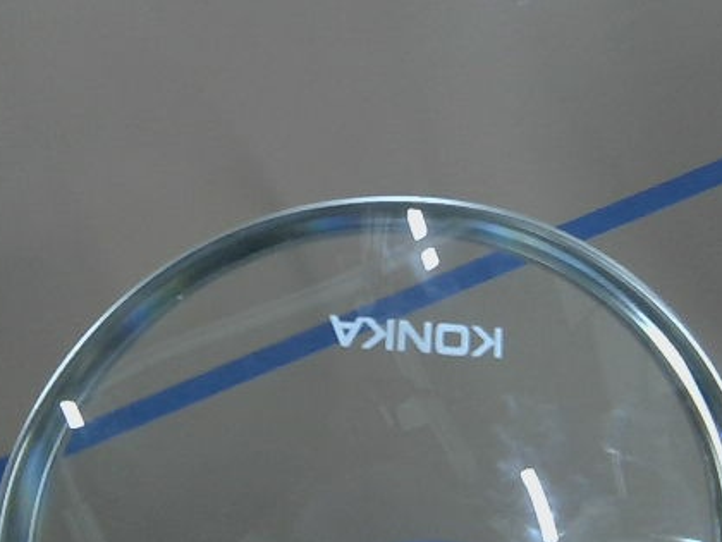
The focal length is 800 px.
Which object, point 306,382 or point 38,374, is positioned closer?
point 306,382

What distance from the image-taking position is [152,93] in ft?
1.035

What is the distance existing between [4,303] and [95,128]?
79 millimetres

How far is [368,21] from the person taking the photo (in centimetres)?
31.5

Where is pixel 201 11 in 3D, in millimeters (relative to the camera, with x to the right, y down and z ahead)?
(-63, -103, 314)

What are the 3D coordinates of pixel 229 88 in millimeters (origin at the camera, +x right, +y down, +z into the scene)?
(-52, -73, 316)

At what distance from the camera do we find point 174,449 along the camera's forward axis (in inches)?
11.74

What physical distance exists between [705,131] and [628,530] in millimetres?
169

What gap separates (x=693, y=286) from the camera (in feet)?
1.054

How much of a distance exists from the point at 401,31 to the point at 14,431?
0.730 feet

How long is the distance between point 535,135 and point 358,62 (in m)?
0.076

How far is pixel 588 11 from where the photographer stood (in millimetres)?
315

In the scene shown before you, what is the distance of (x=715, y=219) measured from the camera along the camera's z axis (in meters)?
0.320

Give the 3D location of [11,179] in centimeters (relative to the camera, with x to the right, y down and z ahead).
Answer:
(-13.9, -3.6, 31.6)

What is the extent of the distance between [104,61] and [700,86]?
0.238m

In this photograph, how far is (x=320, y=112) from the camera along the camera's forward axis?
316 mm

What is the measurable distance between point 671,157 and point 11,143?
263 millimetres

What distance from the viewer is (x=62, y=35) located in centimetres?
31.4

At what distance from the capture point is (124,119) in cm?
31.6
